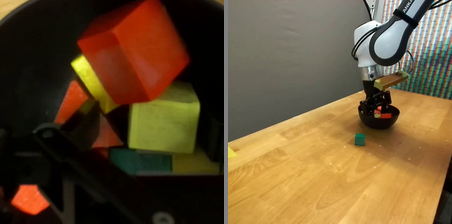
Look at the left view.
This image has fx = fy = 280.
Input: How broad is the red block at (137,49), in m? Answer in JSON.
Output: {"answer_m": 0.044}
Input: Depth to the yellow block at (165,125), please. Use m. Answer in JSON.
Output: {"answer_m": 0.145}
